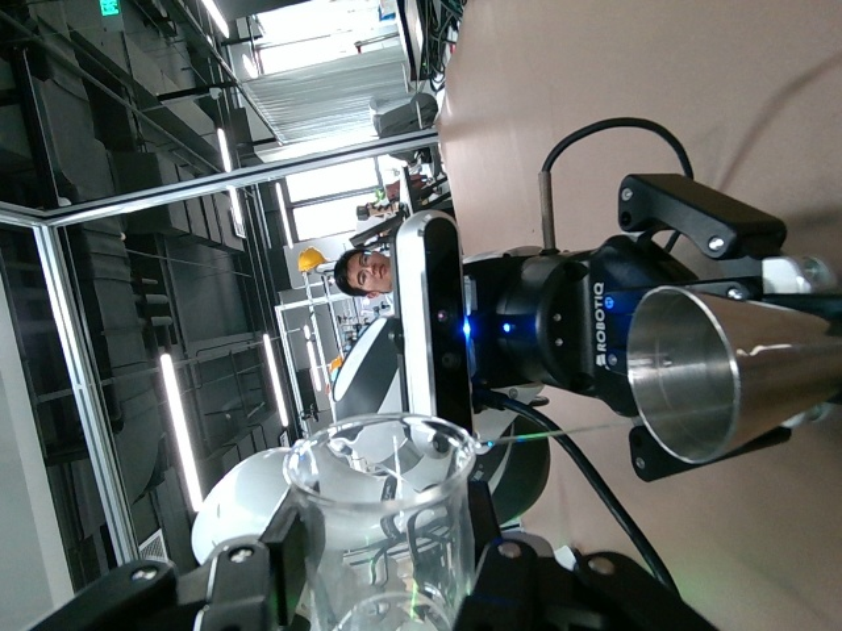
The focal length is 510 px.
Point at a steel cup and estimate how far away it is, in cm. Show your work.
Position in the image: (717, 375)
Opposite edges: (734, 300), (734, 450)
Size in the image = 450 - 300 = 150 px
Physical size: about 4.0 cm
Distance from the camera = focal length * physical size / size in the image = 510 * 4.0 / 150 = 13.6 cm
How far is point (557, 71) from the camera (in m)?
0.54
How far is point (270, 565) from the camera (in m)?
0.11
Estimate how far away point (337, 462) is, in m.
0.16
